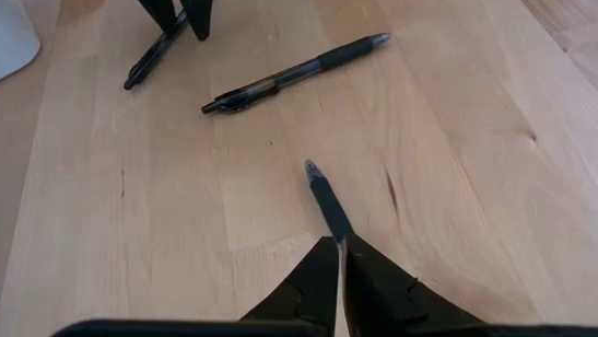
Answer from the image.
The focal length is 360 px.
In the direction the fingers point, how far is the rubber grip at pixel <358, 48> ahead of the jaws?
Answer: 17.0 cm
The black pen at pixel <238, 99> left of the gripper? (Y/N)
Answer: Y
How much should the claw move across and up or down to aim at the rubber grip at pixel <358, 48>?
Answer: 2.7 cm to the right, then 6.4 cm up
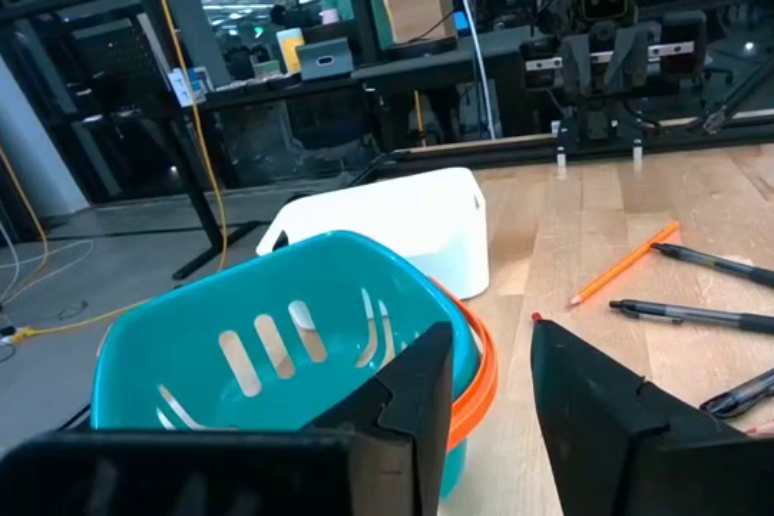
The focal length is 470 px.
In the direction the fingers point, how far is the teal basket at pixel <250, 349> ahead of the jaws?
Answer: 21.1 cm
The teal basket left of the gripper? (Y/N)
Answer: Y
